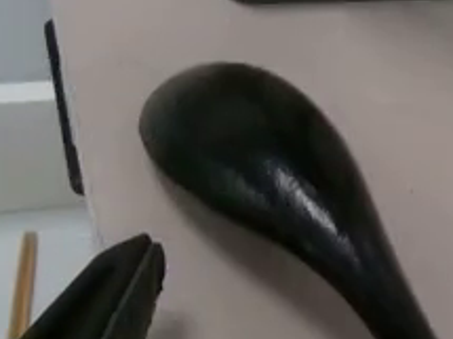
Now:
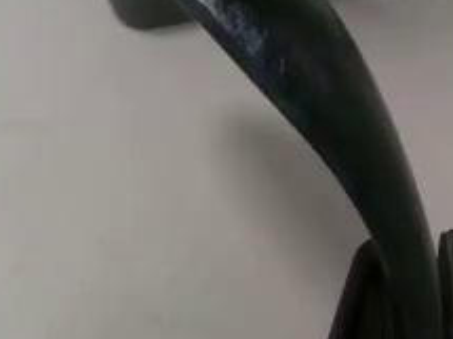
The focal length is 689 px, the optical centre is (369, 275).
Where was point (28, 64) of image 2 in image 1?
[149, 16]
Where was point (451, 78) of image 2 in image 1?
out of view
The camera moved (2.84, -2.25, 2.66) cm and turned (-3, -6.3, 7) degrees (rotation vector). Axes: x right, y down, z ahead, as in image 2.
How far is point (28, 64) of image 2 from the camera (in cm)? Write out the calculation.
Same point in image 1: (149, 16)
Lens distortion: small
Without the rotation = (149, 16) rotated by (3, 6.3, -7) degrees = (195, 7)
Shift in x = 195 - 28 = 167 px
Pixels from centre = 195 - 369 = -174 px
Depth = (focal length * move right - pixels from centre * move ahead) / shift = (689 * 2.84 - (-174) * 2.66) / 167 = (1956.76 - (-462.84)) / 167 = 2419.6 / 167 = 14.5 cm
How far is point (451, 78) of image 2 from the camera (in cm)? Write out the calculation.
Same point in image 1: out of view, so can't triangulate
Depth by eye ≈ 15.2 cm
